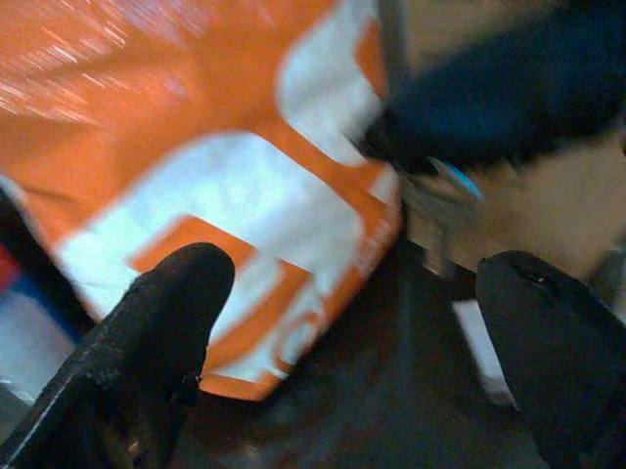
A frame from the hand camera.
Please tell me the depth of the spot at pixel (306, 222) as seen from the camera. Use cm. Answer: Its depth is about 32.6 centimeters.
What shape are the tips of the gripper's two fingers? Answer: The tips of both fingers are rounded.
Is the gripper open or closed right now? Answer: The gripper is open, with a wide gap between its fingers.
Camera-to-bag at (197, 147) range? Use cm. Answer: I'd say 24.7 centimeters.
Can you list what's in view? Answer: Orange-and-white plastic bag, black gripper fingers, blurry dark object, keys, brown surface
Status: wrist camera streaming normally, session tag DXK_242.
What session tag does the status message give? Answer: The session tag is DXK_242.
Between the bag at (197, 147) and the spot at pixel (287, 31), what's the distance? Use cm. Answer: Around 9.7 centimeters.
